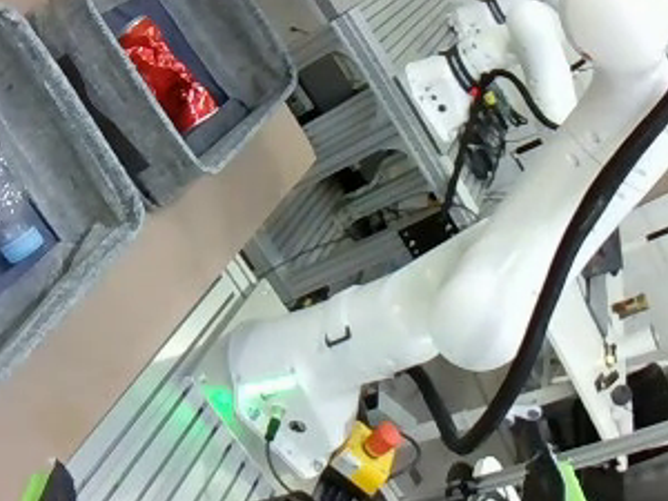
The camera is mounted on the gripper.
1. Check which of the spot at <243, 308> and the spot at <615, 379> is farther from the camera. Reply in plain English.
The spot at <615, 379> is more distant.
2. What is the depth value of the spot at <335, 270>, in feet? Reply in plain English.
The depth is 7.6 ft.
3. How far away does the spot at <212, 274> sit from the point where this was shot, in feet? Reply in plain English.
2.6 ft, roughly.
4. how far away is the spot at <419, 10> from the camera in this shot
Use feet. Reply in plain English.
Estimated at 7.8 ft.
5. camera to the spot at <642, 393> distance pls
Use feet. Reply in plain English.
8.9 ft from the camera.
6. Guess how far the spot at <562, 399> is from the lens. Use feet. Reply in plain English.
Depth: 7.9 ft.
